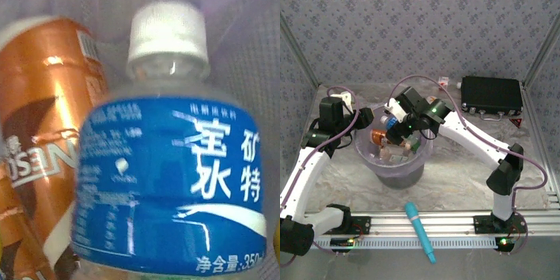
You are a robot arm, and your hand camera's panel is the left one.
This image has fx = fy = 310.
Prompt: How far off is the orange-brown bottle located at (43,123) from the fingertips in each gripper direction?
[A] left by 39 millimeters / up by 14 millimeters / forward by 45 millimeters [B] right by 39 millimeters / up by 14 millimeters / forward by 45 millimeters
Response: [A]

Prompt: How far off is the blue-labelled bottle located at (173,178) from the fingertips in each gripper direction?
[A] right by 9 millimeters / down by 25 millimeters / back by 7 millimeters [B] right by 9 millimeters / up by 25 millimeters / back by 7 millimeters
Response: [B]

